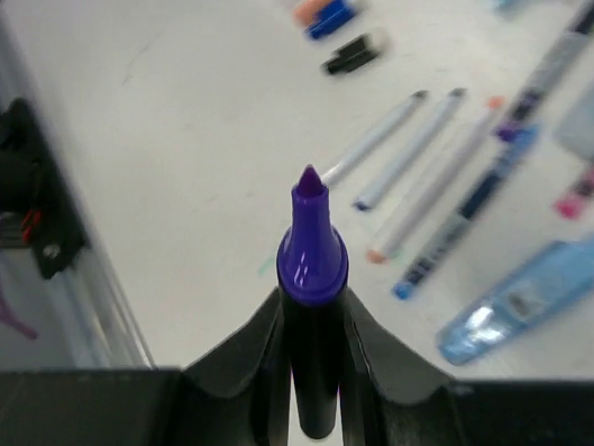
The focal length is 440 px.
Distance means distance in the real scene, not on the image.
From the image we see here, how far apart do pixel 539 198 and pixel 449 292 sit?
0.067 meters

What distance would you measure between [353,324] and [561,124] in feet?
0.565

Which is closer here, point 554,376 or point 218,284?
point 554,376

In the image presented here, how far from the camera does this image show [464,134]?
9.11 inches

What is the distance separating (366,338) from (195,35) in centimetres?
32.3

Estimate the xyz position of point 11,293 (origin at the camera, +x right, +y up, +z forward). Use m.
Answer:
(-0.313, -0.078, 0.496)

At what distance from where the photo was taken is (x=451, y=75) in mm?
238

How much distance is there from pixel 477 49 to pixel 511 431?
0.242 meters

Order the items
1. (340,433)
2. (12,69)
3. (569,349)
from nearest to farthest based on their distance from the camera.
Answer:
(569,349) < (340,433) < (12,69)

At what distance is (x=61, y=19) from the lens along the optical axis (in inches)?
18.24

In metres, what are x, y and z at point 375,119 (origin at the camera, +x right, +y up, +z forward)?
(0.047, 0.062, 0.263)

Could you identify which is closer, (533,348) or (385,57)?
(533,348)

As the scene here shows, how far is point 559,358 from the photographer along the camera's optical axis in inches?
8.13

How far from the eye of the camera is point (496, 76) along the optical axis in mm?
225

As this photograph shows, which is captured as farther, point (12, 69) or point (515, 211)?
point (12, 69)

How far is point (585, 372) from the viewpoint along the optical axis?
0.657 ft

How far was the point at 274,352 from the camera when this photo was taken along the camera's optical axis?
90 mm

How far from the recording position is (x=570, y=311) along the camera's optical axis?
204 mm

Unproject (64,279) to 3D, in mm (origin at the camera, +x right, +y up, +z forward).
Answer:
(-225, -54, 436)

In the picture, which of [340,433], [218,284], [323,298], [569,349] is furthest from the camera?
[218,284]

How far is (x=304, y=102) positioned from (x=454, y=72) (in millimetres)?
98

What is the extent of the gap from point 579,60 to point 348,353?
0.655 ft

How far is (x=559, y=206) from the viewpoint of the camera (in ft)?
0.675
